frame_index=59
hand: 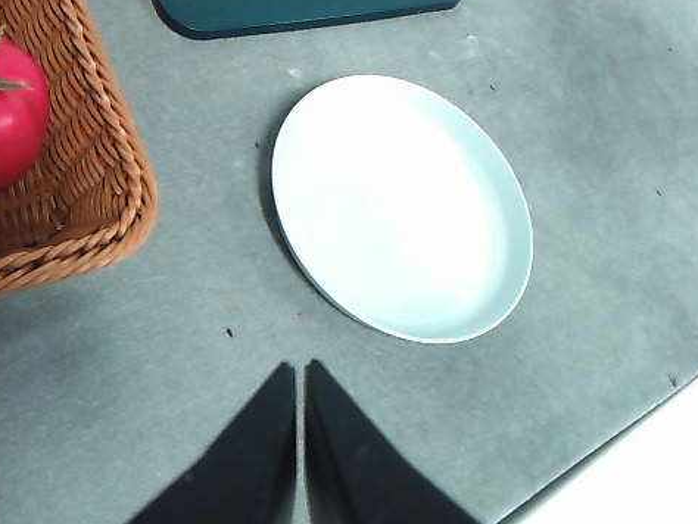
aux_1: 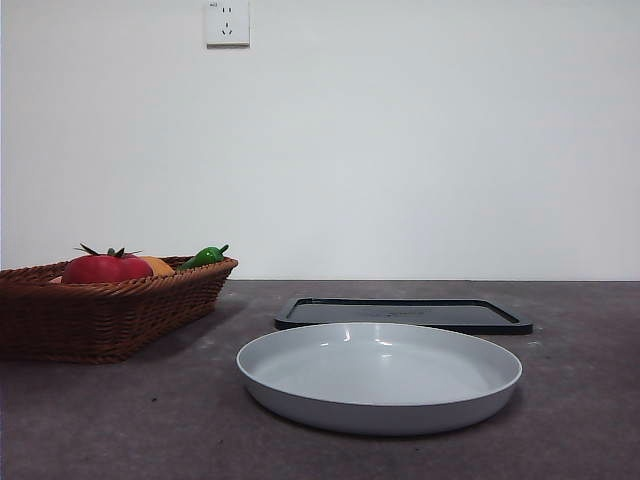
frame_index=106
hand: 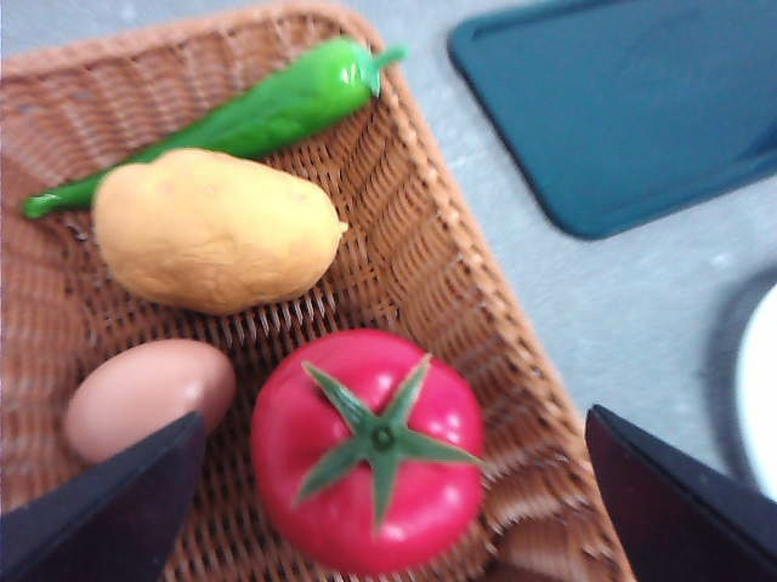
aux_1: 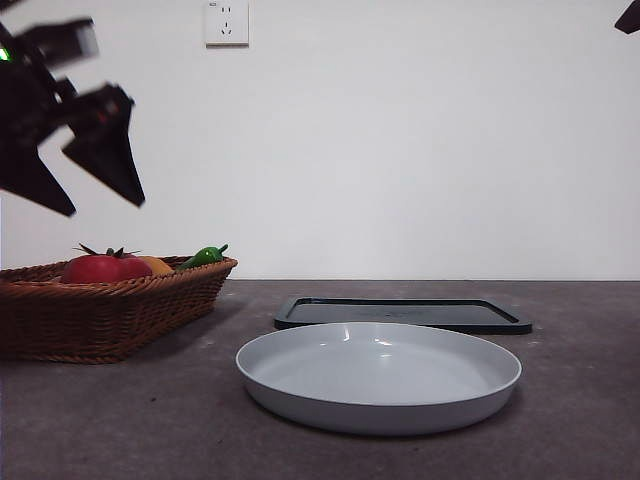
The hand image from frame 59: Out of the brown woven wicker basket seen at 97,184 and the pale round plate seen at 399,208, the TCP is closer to the brown woven wicker basket.
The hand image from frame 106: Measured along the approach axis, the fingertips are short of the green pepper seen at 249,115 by 16 cm.
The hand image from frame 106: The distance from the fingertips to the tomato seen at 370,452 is 5 cm.
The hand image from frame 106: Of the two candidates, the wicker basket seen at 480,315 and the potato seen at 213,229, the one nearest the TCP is the wicker basket.
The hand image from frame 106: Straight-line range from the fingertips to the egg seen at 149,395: 12 cm.
